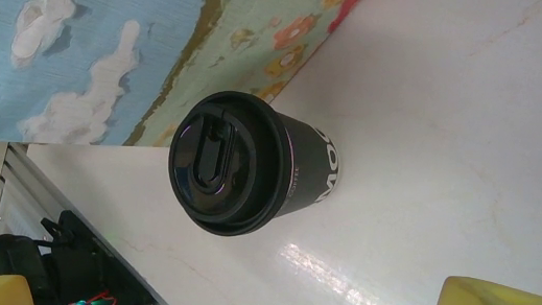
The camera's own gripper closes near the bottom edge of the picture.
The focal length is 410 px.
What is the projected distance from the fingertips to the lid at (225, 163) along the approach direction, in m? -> 0.136 metres
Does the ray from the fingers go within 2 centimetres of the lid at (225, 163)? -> no
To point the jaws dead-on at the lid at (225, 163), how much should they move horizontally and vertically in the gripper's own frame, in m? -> left by 0.005 metres, then down by 0.039 metres
